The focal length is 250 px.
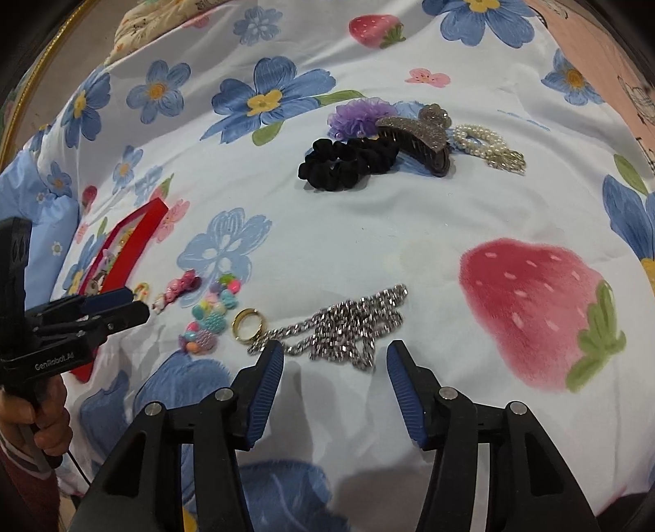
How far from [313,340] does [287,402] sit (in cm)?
3.8

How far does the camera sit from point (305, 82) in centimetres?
37.9

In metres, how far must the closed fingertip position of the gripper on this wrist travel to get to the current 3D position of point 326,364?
0.008

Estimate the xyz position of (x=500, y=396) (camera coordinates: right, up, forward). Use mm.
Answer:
(77, -53, 88)

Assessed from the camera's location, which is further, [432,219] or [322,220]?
[322,220]

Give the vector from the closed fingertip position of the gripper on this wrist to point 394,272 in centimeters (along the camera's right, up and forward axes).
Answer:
(3.5, 4.2, 1.7)

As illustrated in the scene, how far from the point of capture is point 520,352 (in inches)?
3.68

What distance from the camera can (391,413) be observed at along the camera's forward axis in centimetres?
10.1

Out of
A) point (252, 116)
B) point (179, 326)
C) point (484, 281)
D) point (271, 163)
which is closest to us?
point (484, 281)

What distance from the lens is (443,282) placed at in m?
0.131

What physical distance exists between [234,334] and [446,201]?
173 mm

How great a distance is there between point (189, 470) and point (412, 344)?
0.476 feet

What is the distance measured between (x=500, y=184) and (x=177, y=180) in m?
0.454

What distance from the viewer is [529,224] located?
13.5 centimetres

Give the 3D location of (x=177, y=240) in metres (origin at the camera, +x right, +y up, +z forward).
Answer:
(-0.180, 0.047, 0.250)

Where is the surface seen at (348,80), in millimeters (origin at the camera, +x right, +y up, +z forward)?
(30, 368, 354)

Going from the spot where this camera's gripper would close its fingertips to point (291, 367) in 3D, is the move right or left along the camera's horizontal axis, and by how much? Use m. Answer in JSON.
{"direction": "left", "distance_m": 0.023}

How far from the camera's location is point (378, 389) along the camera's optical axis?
110 mm

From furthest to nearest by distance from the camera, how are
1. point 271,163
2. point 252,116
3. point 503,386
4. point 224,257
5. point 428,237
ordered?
1. point 252,116
2. point 271,163
3. point 224,257
4. point 428,237
5. point 503,386

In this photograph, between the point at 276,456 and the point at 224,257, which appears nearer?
the point at 276,456

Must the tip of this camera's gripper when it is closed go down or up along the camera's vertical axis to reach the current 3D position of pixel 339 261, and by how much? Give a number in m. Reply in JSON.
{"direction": "up", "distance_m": 0.049}

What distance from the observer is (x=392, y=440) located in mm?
93

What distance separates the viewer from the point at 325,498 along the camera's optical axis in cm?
7.9

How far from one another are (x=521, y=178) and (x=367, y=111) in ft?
0.573

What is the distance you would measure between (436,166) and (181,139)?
544mm

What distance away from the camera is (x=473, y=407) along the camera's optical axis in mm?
66

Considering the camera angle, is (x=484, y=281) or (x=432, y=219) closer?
(x=484, y=281)
